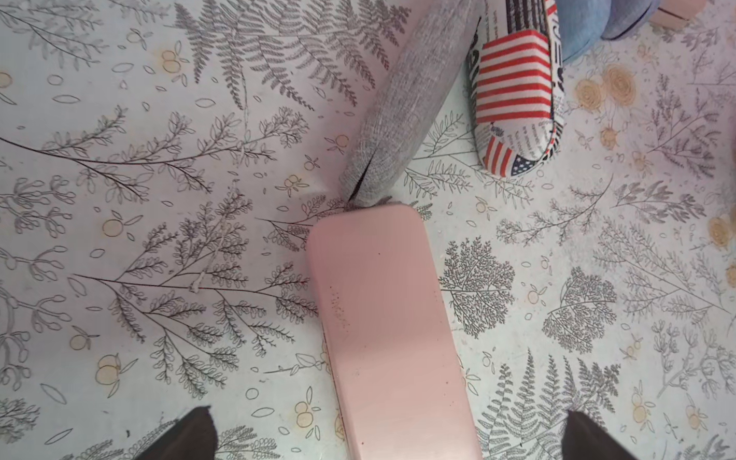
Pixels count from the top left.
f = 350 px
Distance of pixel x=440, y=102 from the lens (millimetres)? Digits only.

198

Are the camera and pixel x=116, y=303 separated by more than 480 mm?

No.

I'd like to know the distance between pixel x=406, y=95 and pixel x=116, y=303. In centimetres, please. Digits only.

18.0

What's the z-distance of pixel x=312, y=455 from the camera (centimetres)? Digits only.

19.9

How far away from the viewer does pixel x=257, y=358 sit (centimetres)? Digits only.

20.1

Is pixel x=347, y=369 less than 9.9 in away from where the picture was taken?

Yes.

